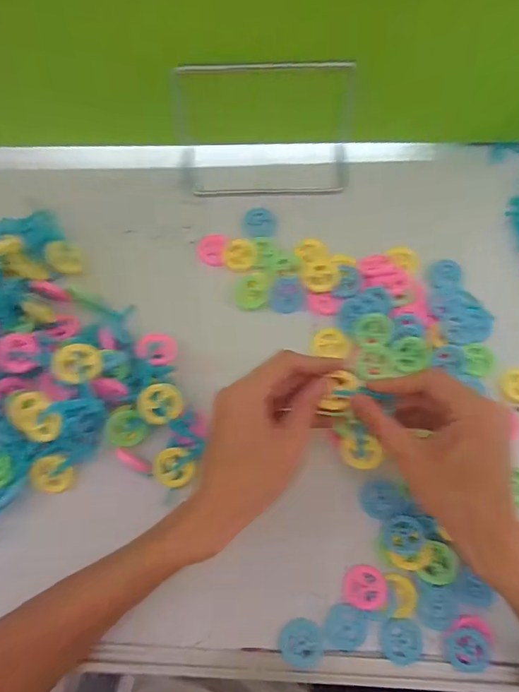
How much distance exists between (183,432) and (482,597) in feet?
0.813

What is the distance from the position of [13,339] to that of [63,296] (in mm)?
59

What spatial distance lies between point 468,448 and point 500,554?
0.066 metres

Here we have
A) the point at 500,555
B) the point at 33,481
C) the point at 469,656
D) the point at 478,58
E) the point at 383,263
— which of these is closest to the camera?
the point at 500,555

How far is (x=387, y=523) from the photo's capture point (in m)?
0.321

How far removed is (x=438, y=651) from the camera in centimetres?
29.2

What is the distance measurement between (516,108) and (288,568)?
0.449 metres

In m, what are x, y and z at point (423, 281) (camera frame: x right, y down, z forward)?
(0.142, -0.051, 0.402)

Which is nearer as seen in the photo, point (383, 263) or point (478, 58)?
point (383, 263)

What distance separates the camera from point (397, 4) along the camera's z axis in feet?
1.519

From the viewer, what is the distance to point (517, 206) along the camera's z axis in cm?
43.7

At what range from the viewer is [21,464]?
32.8 centimetres

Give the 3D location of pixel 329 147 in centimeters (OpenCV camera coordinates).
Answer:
(6.8, -18.6, 46.8)

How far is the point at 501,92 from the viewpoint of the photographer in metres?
0.437

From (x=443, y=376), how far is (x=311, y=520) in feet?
0.566

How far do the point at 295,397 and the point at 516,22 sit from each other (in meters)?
0.382

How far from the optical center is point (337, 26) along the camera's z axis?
18.73 inches

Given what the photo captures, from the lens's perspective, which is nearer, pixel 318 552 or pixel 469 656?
pixel 469 656

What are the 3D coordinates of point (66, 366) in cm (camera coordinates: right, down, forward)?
(-13.5, 1.8, 31.4)

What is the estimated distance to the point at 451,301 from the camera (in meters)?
0.398

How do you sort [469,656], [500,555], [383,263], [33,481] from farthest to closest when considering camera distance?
[383,263]
[33,481]
[469,656]
[500,555]

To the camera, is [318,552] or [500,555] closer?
[500,555]

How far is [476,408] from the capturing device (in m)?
0.263
